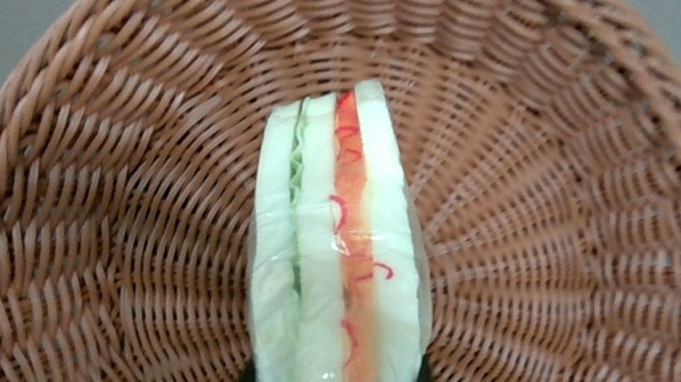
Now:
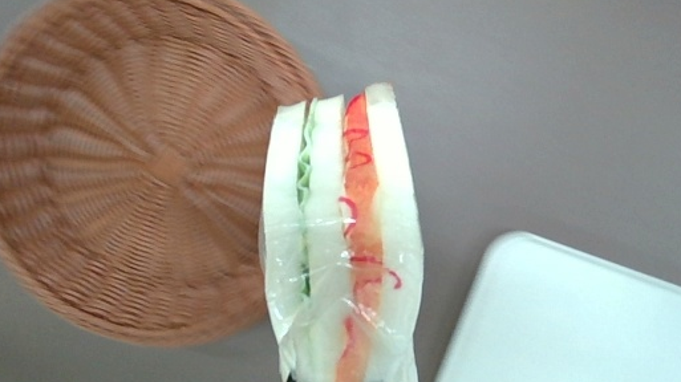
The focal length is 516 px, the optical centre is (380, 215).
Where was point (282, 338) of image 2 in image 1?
moved
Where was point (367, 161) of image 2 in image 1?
moved
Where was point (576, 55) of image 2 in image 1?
out of view
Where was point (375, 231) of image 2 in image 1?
moved
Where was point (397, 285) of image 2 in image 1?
moved
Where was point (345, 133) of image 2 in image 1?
moved
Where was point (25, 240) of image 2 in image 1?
out of view
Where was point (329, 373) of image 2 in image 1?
moved
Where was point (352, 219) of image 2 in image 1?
moved
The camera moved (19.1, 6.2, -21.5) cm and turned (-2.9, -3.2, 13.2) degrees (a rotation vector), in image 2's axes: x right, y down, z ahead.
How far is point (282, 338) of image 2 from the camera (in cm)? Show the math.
Match in image 1: it moved, so can't triangulate
Depth by eye ≈ 13.7 cm
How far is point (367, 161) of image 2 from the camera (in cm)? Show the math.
Match in image 1: it moved, so can't triangulate
Depth by eye ≈ 15.6 cm
